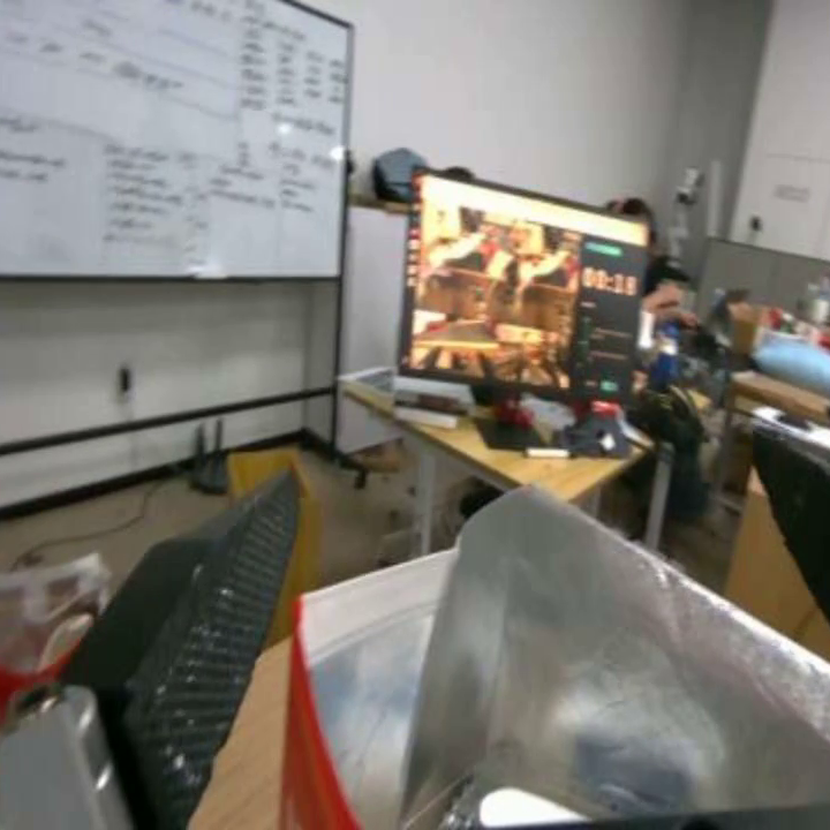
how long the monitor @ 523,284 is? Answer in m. 0.593
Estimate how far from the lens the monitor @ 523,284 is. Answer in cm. 134.6
